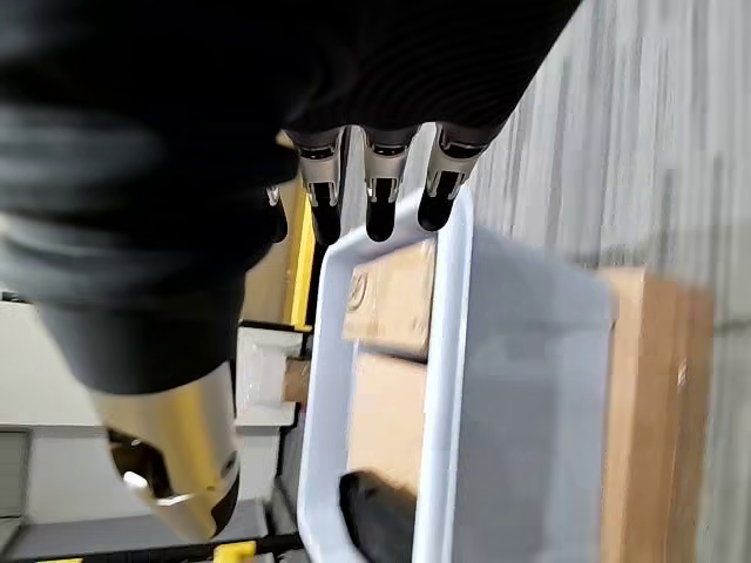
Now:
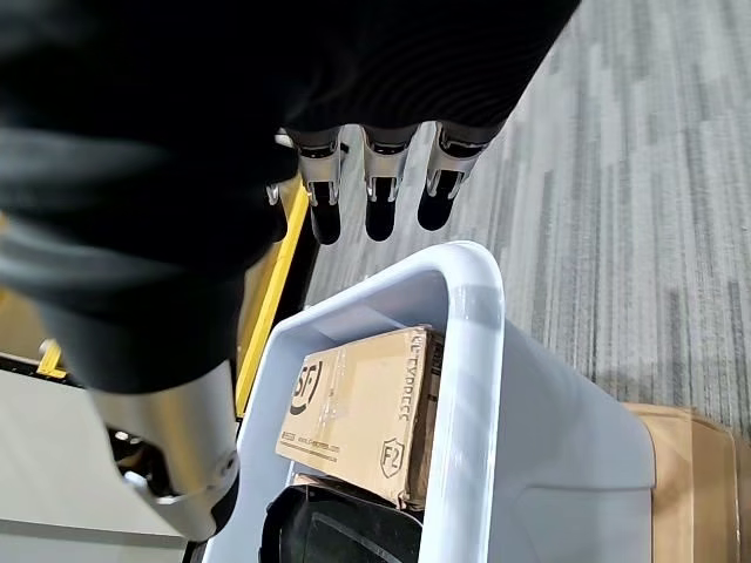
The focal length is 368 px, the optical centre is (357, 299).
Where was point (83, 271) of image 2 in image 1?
on the gripper
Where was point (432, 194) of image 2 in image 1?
on the gripper
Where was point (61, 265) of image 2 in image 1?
on the gripper
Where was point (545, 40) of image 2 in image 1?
on the gripper
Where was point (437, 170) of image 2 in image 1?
on the gripper
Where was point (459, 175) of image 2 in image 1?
on the gripper
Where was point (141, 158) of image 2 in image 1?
on the gripper
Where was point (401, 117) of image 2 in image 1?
on the gripper
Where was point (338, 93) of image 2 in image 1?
on the gripper
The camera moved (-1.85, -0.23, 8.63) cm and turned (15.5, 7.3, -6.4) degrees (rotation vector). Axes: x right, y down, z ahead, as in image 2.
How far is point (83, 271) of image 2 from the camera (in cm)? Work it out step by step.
Match in image 1: it moves with the camera, so can't triangulate
Estimated depth ≈ 4.9 cm
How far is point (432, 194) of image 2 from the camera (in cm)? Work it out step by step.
Match in image 1: it moves with the camera, so can't triangulate
Estimated depth ≈ 16.0 cm
